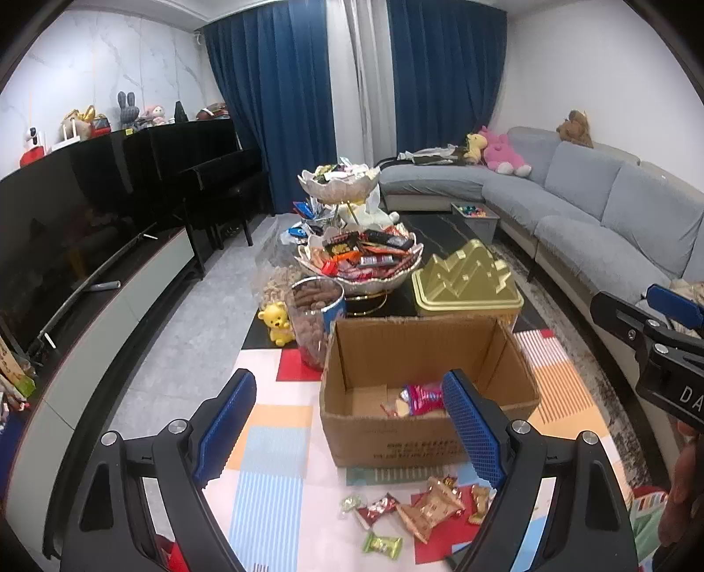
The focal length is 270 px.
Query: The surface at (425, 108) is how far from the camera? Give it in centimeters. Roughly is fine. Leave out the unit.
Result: 205
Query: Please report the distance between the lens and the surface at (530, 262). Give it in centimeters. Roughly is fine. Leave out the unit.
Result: 134
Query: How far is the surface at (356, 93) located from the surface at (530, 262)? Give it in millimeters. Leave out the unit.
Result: 2033
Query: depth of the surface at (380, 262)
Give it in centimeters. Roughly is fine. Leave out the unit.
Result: 54
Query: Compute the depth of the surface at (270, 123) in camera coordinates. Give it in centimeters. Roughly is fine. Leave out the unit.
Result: 210
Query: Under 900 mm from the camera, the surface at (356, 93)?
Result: no
